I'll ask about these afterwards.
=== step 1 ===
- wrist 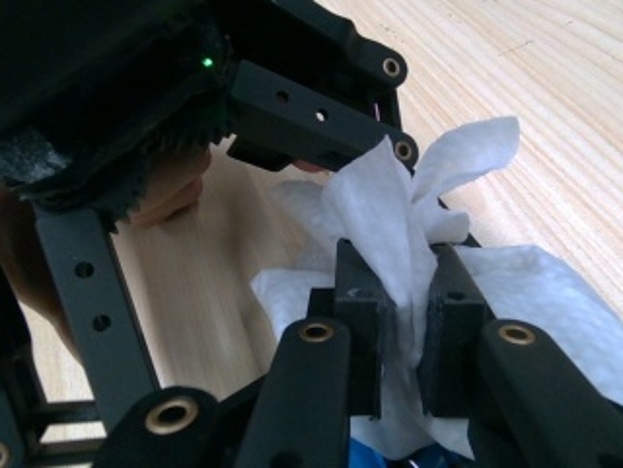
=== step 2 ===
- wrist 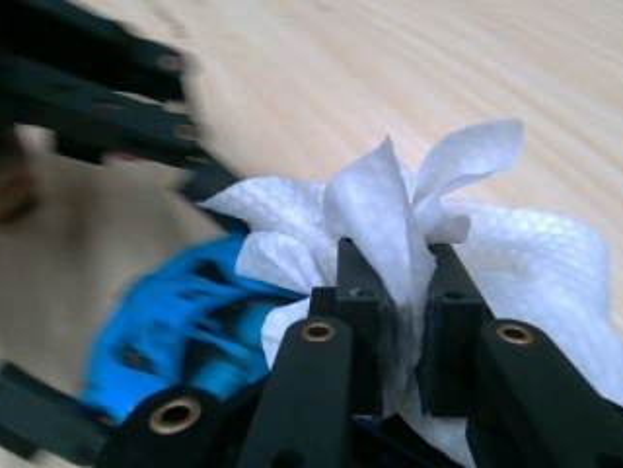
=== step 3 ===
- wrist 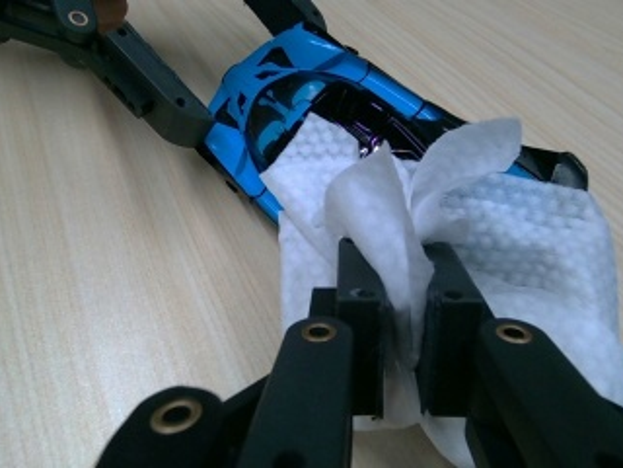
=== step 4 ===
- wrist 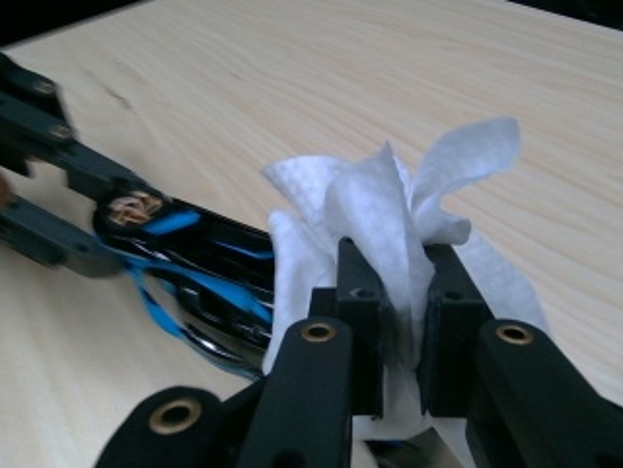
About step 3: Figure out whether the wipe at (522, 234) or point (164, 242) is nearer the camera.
wipe at (522, 234)
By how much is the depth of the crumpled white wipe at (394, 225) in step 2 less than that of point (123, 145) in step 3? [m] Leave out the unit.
0.115
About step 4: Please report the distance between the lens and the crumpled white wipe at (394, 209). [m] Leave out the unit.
0.088
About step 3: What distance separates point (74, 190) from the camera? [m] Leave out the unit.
0.181
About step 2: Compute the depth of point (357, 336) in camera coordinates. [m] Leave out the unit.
0.072
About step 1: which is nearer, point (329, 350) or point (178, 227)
point (329, 350)
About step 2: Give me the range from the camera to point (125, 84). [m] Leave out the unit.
0.137
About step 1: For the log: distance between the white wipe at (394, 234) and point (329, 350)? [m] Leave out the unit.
0.029
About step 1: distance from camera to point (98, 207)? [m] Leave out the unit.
0.086
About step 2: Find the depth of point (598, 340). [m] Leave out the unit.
0.086
